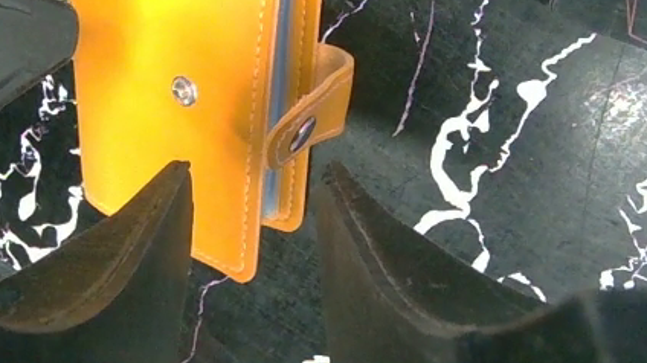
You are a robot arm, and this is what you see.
The card holder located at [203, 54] has a depth from the camera of 0.17 metres.
The card holder lies to the gripper's left.
